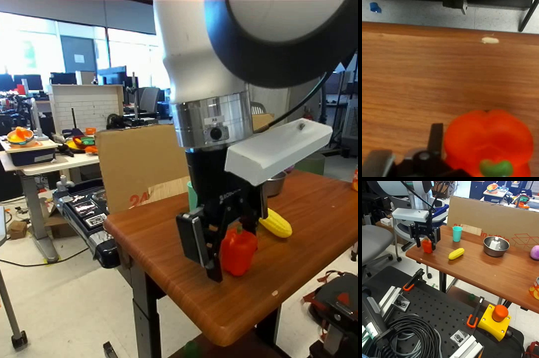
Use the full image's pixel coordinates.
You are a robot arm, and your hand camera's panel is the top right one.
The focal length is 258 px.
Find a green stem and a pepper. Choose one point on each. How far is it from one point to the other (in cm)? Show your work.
Green stem: at (496, 169), depth ≈ 12.8 cm
Pepper: at (490, 142), depth ≈ 13.7 cm
Difference across the image ≈ 1.3 cm
Depth difference = 13.7 − 12.8 = 0.9 cm
Straight-line distance = √(difference across the image² + depth difference²) = √(1.3² + 0.9²) = 1.6 cm
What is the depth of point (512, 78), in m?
0.179
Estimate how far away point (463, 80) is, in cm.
18.2
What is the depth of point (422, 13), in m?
0.924
